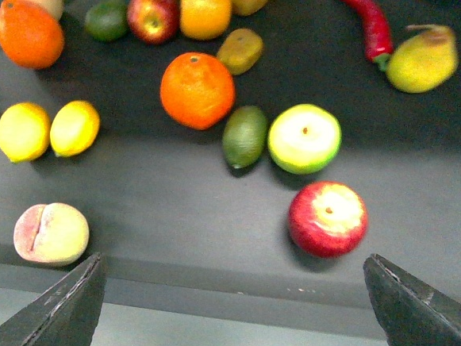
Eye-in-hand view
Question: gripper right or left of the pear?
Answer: left

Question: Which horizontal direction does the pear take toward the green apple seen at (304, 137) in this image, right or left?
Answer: left

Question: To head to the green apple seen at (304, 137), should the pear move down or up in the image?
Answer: down

